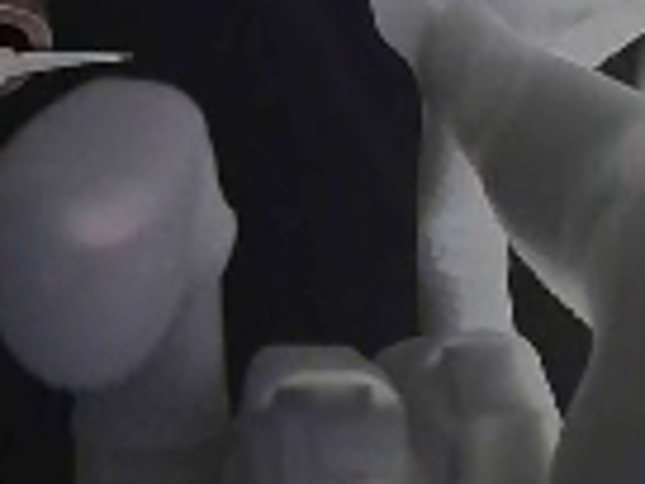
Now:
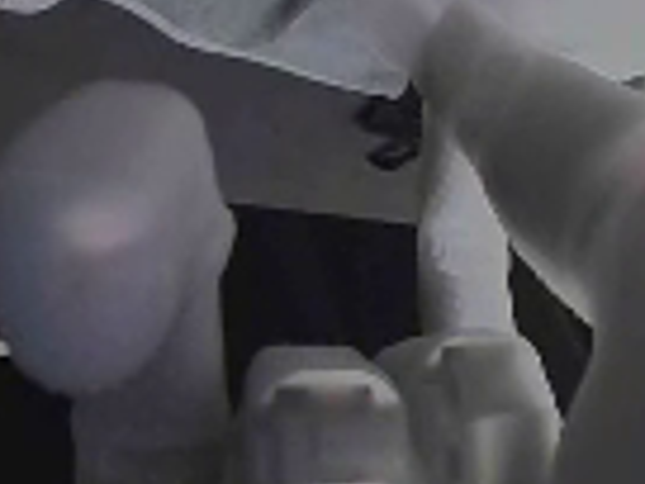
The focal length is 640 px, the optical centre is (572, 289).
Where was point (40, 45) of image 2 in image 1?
out of view
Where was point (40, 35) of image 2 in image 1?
out of view
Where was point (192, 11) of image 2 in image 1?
out of view
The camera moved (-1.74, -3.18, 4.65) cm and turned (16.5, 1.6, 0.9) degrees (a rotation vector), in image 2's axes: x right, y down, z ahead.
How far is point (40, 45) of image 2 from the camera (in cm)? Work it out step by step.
Match in image 1: out of view, so can't triangulate
Estimated depth ≈ 22.5 cm
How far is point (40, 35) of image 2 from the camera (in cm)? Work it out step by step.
Match in image 1: out of view, so can't triangulate
Estimated depth ≈ 22.1 cm
